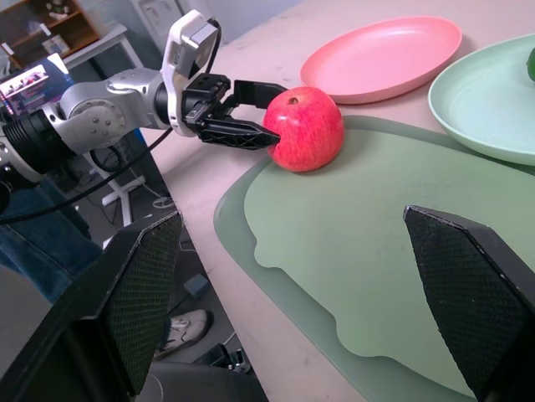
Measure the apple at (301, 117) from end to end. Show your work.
Real span ≈ 7.5 cm
Edges: (296, 88), (312, 170)
Span in pixels = sqrt((312 - 296)^2 + (170 - 88)^2) = 84 px
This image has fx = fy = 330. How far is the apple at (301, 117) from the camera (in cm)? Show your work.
Distance from the camera = focal length * real span / span in pixels = 330 * 7.5 / 84 = 29.5 cm
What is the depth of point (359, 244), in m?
0.243
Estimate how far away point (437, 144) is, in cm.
28.1
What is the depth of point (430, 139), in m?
0.289
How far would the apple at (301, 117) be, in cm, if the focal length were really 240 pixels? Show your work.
Distance from the camera = focal length * real span / span in pixels = 240 * 7.5 / 84 = 21.4 cm
